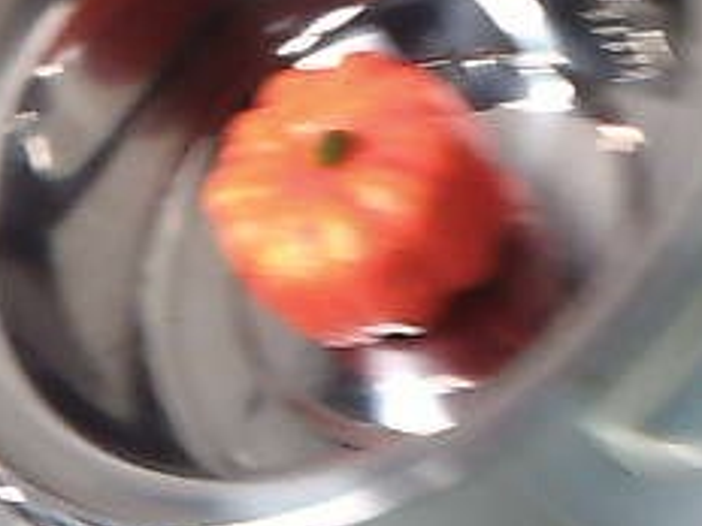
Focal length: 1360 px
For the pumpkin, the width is 7.5 cm.
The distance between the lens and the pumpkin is 34.8 cm.
